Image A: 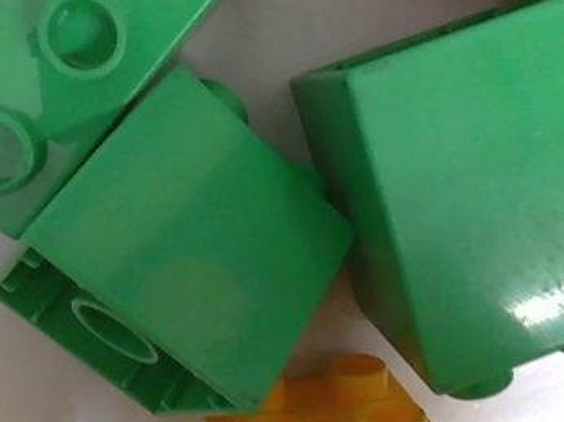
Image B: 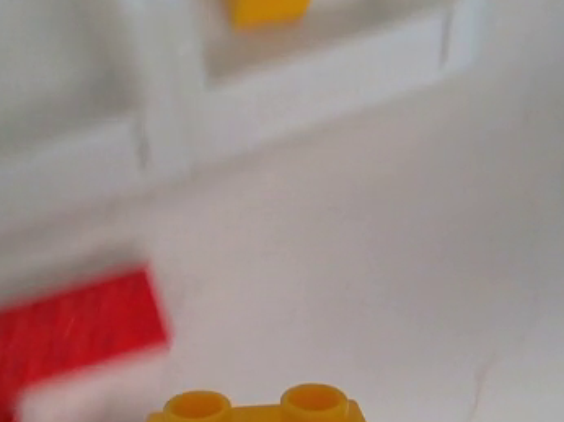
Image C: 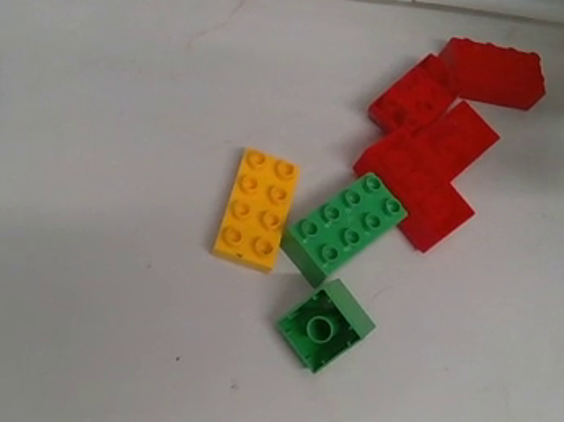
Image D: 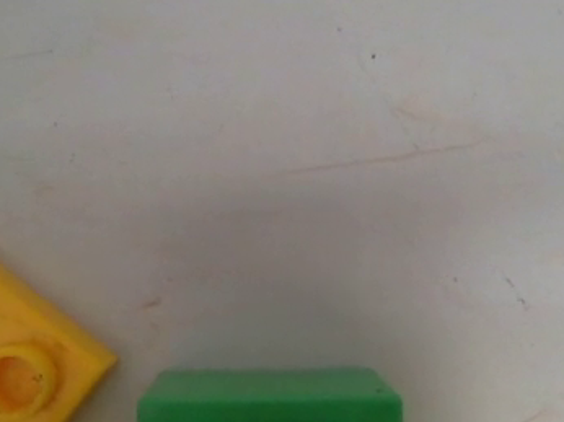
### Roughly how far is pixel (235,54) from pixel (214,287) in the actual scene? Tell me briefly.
approx 0.034m

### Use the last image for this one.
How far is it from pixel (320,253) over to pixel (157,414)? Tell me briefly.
roughly 0.034m

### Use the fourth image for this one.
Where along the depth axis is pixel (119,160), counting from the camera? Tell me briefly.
Its depth is about 0.094m.

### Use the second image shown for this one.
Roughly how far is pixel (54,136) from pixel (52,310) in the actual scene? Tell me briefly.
Around 0.072m.

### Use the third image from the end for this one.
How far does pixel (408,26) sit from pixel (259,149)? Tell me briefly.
About 0.074m apart.

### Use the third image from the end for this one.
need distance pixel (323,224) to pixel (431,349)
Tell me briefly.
The distance is about 0.068m.

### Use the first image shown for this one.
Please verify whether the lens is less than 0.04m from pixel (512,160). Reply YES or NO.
NO

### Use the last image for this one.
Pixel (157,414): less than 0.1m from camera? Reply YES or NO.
YES

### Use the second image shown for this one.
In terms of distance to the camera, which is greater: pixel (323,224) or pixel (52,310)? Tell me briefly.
The more distant is pixel (323,224).

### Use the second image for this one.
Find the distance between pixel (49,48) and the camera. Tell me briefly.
About 0.263m.

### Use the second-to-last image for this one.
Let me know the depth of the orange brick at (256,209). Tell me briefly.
Looks like 0.334m.

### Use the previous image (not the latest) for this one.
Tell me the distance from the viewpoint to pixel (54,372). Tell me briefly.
It's about 0.280m away.

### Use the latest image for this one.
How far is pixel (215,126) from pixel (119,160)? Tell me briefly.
0.015m or so.

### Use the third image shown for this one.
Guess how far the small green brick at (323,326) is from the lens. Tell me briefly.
I'd estimate 0.310m.

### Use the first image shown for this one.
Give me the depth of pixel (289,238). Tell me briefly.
It's about 0.077m away.

